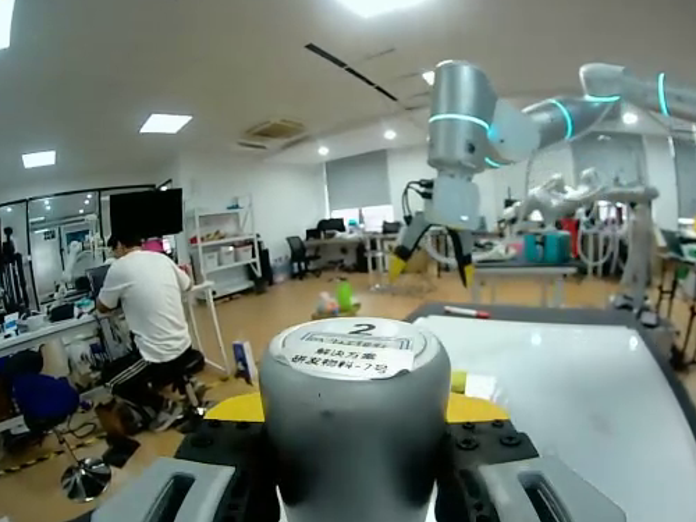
Is the point at (176, 191) more than 20 ft from where the picture was taken?
no
distance from camera to the point at (508, 181)?
14.3 ft
So which is further, the point at (255, 255) or the point at (576, 75)?
the point at (255, 255)
Hey, which is nearer the camera, the point at (560, 315) or the point at (215, 173)?
the point at (560, 315)
How far back from the lens is the point at (419, 52)?
7.4 ft
